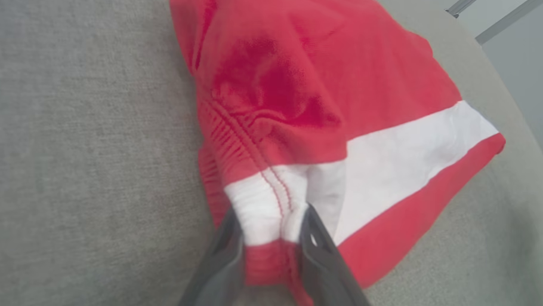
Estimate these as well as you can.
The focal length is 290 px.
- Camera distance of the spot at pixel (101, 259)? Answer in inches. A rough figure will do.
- 4 in
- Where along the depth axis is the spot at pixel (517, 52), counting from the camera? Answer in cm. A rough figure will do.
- 88 cm
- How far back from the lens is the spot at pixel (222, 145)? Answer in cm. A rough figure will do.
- 10 cm
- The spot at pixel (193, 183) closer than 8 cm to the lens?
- no
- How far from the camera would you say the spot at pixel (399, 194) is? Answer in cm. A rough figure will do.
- 14 cm
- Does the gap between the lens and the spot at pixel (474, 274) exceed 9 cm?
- yes
